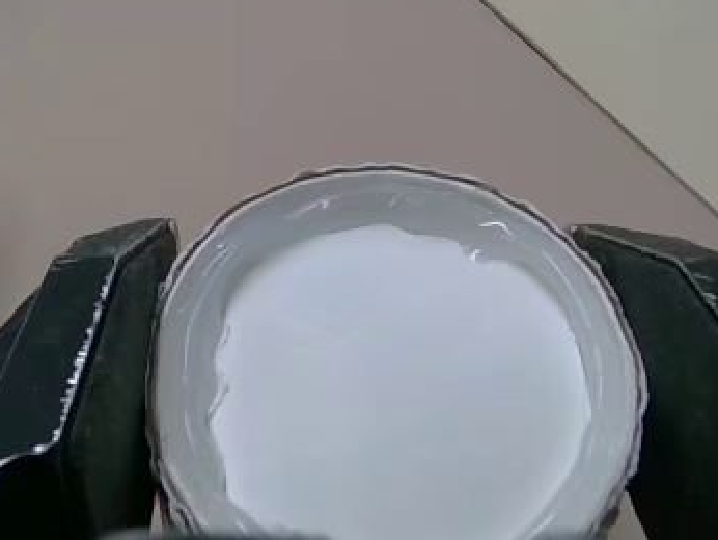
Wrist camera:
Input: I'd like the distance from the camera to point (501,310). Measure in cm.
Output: 8 cm
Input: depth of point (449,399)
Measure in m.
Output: 0.08 m
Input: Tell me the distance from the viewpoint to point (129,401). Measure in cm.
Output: 8 cm
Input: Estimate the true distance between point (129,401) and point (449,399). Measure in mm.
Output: 30 mm
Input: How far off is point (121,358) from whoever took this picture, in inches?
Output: 3 in
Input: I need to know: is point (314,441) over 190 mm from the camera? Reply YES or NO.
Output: NO
